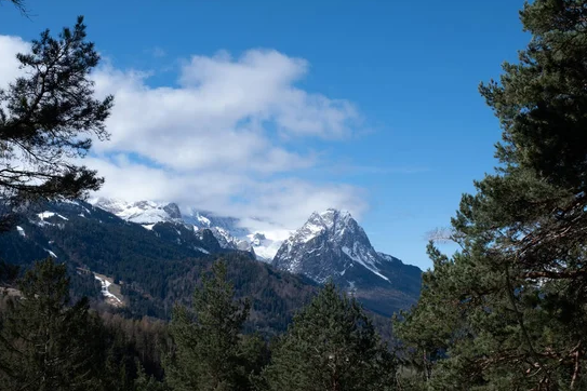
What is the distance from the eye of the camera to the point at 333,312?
21445 millimetres

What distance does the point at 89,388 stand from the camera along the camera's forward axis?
20864mm

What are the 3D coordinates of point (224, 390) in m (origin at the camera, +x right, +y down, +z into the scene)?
(-3.59, 10.11, 25.28)

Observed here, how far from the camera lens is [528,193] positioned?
28.6 ft

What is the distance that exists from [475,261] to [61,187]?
8.28 metres

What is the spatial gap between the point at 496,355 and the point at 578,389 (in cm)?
146

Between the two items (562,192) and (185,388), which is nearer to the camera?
(562,192)

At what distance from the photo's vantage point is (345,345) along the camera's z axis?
21413mm

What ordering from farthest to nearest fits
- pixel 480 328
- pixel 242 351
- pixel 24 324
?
pixel 242 351 > pixel 24 324 > pixel 480 328

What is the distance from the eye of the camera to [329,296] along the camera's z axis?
21964 mm

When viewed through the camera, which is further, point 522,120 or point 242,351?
point 242,351

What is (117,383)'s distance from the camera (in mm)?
36260

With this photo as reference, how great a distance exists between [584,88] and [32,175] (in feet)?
34.4

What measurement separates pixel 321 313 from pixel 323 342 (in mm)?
1271

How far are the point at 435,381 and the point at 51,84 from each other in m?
9.53

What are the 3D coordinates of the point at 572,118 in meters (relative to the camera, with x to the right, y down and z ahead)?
(4.83, -1.34, 8.47)

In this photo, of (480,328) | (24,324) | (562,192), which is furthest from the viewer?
(24,324)

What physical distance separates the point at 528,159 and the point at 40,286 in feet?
64.9

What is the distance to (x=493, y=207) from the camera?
8.94 m

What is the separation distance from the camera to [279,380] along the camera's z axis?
2610 centimetres

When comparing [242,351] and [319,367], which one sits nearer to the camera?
[319,367]

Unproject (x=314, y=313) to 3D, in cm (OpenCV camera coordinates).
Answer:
(92, 532, 2196)

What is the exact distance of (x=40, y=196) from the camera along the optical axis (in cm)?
970
